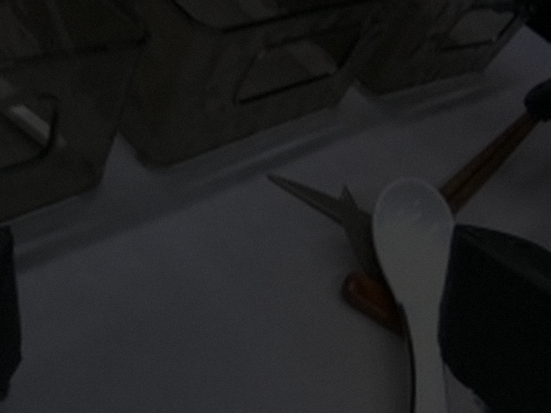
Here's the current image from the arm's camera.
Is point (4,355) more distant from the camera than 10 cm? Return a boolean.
false
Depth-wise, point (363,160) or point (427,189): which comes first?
point (427,189)
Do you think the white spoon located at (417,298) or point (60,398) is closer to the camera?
point (60,398)
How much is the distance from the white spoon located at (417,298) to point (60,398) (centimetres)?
15 cm
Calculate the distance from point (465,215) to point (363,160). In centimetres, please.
6 cm
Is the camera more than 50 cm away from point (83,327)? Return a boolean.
false
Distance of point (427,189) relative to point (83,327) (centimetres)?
17 cm
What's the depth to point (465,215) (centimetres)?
33 cm
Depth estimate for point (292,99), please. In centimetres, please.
30 cm
